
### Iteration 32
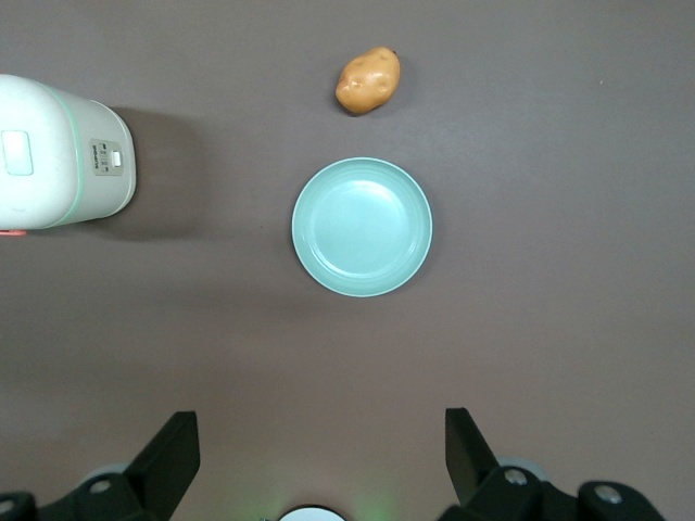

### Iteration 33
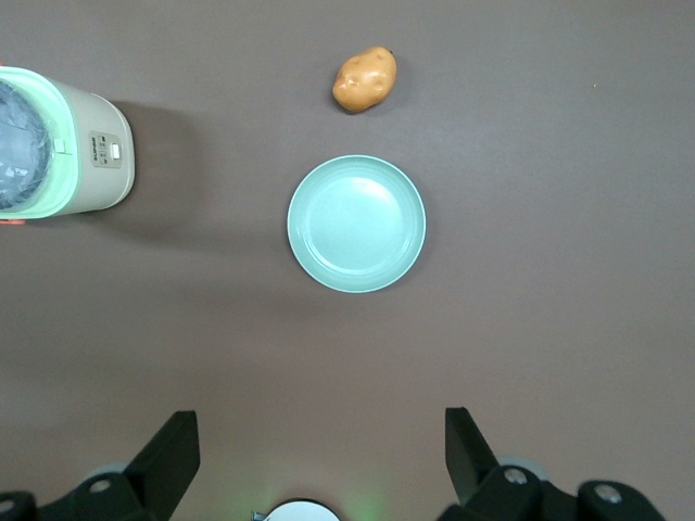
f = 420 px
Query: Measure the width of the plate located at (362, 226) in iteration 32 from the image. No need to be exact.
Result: 20 centimeters.
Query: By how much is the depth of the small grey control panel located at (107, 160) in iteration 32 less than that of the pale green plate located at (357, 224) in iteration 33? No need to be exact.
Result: 10 centimeters.
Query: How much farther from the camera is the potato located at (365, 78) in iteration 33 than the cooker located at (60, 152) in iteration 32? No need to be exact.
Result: 10 centimeters.
